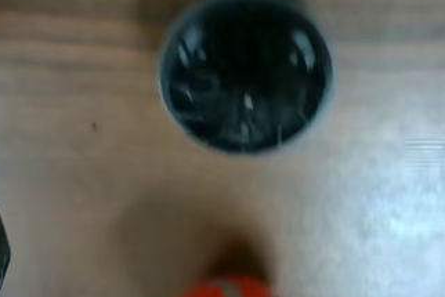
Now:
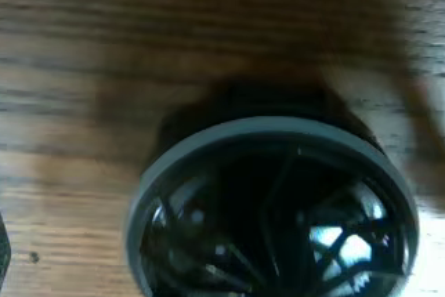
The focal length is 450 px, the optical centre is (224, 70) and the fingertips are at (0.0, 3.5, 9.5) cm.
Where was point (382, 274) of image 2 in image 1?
[313, 85]
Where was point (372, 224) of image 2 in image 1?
[303, 54]
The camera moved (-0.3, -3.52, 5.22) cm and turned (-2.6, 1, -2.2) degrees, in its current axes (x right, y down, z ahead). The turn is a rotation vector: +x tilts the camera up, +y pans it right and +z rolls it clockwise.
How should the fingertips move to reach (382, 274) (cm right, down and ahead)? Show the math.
Same point in image 1: (313, 85)
Lens distortion: small
Without the rotation = (313, 85) rotated by (2.6, -1, 2.2) degrees = (305, 68)
Disparity in y = 68 − 274 = -206 px
Pixels from centre = 68 − 70 = -2 px
Depth = (focal length × move down − pixels from centre × move ahead) ÷ disparity = (450 × (-3.52) − (-2) × 5.22) ÷ (-206) = (-1584 − (-10.44)) ÷ (-206) = -1573.56 ÷ (-206) = 7.6 cm
Right of the camera = (x − centre x) × depth ÷ focal length = (382 − 224) × 7.6 ÷ 450 = 2.7 cm
Down from the camera = (y − centre y) × depth ÷ focal length = (274 − 70) × 7.6 ÷ 450 = 3.4 cm
Offset = (right, down, depth) − fingertips = (2.7, 3.4, 7.6) − (0.0, 3.5, 9.5) = (2.7, -0.1, -1.9) cm
Between the fingers? maybe
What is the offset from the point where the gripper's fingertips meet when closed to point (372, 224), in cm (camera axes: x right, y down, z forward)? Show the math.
Same point in image 1: (303, 54)
Lens distortion: small
Without the rotation = (303, 54) rotated by (2.6, -1, 2.2) degrees = (296, 36)
Disparity in y = 36 − 224 = -188 px
Pixels from centre = 36 − 70 = -34 px
Depth = (focal length × move down − pixels from centre × move ahead) ÷ disparity = (450 × (-3.52) − (-34) × 5.22) ÷ (-188) = (-1584 − (-177.48)) ÷ (-188) = -1406.52 ÷ (-188) = 7.5 cm
Right of the camera = (x − centre x) × depth ÷ focal length = (372 − 224) × 7.5 ÷ 450 = 2.5 cm
Down from the camera = (y − centre y) × depth ÷ focal length = (224 − 70) × 7.5 ÷ 450 = 2.6 cm
Offset = (right, down, depth) − fingertips = (2.5, 2.6, 7.5) − (0.0, 3.5, 9.5) = (2.5, -0.9, -2.0) cm
Between the fingers? maybe
